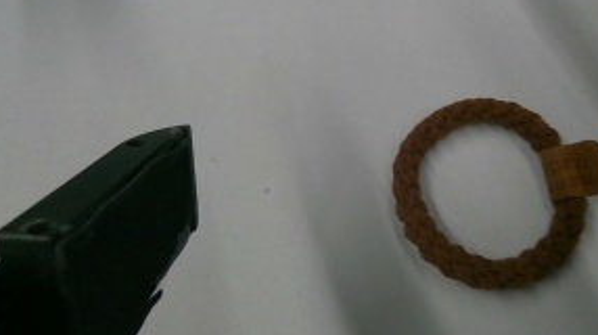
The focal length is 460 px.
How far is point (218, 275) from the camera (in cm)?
13.5
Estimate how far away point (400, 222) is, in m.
0.131
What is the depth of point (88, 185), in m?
0.061
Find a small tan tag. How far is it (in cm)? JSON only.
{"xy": [573, 164], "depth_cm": 12.0}
